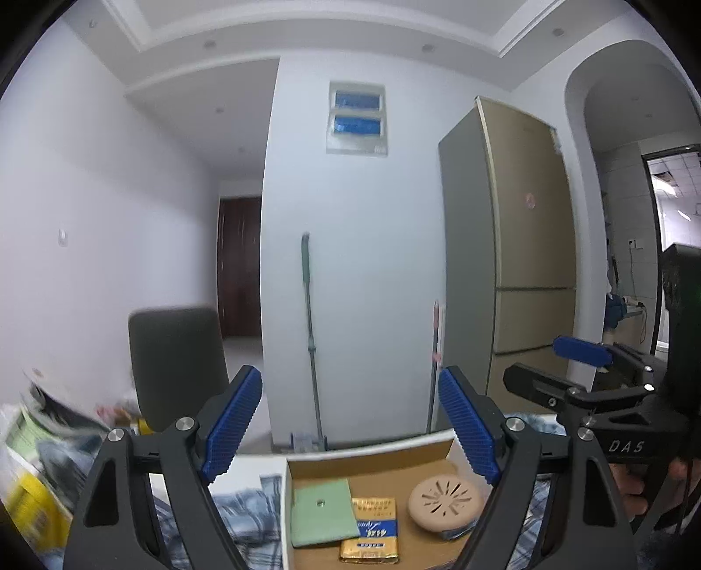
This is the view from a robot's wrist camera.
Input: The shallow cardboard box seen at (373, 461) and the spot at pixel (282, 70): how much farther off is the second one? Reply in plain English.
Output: With the shallow cardboard box seen at (373, 461) set to zero depth, the spot at pixel (282, 70) sits at 0.86 metres.
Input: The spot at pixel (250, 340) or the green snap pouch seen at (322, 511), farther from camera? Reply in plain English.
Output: Between the green snap pouch seen at (322, 511) and the spot at pixel (250, 340), the one that lies farther from the camera is the spot at pixel (250, 340).
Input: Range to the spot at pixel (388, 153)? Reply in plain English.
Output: Relative to the camera, the spot at pixel (388, 153) sits at a depth of 1.30 metres.
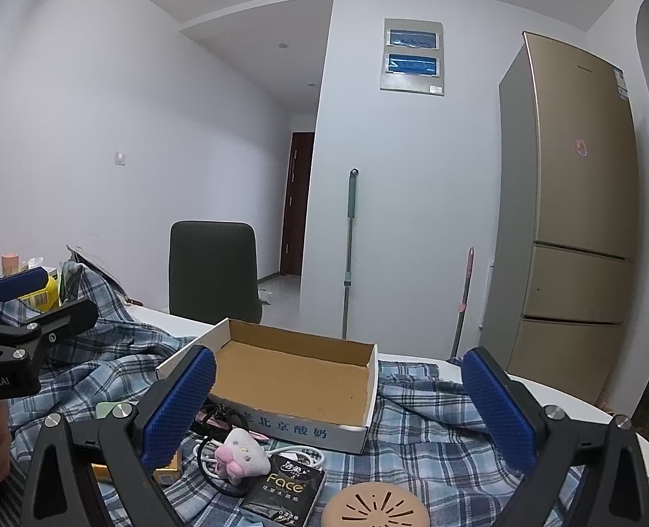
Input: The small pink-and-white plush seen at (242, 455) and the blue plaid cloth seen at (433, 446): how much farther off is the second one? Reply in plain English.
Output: With the small pink-and-white plush seen at (242, 455) set to zero depth, the blue plaid cloth seen at (433, 446) sits at 0.07 metres.
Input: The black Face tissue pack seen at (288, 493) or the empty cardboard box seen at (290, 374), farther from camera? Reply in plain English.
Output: Between the empty cardboard box seen at (290, 374) and the black Face tissue pack seen at (288, 493), the one that lies farther from the camera is the empty cardboard box.
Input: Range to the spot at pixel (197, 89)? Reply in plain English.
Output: Relative to the camera, the spot at pixel (197, 89) sits at a depth of 2.05 metres.
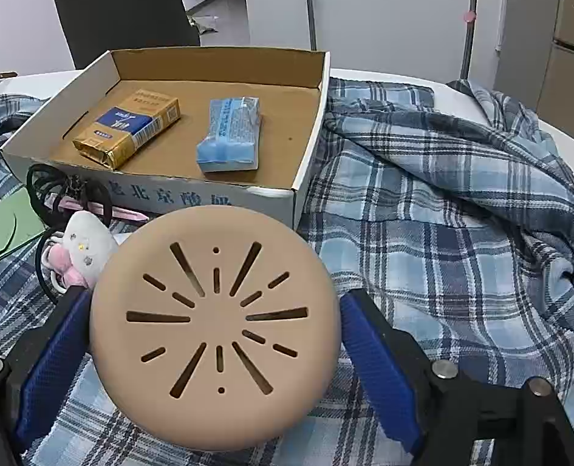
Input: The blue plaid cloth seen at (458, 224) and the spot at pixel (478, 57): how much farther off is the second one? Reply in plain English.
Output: With the blue plaid cloth seen at (458, 224) set to zero depth, the spot at pixel (478, 57) sits at 0.89 metres.
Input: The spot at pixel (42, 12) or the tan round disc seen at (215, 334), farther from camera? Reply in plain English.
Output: Between the tan round disc seen at (215, 334) and the spot at pixel (42, 12), the one that lies farther from the camera is the spot at pixel (42, 12).
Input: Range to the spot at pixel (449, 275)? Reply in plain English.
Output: Relative to the camera, the spot at pixel (449, 275) sits at a depth of 0.21 metres.
